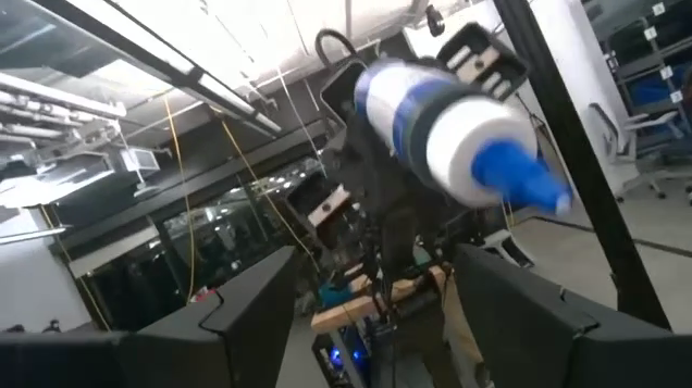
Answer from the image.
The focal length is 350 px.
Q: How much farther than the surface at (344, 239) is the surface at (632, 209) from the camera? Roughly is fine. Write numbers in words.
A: three hundred eighteen centimetres
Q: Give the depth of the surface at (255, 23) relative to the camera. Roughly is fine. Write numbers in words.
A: three hundred thirty-two centimetres
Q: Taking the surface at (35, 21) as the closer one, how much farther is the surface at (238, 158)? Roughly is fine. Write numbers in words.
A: three hundred forty-eight centimetres
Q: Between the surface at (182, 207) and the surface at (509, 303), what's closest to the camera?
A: the surface at (509, 303)
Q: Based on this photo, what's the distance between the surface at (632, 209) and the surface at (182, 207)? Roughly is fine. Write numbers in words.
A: five hundred thirty-one centimetres
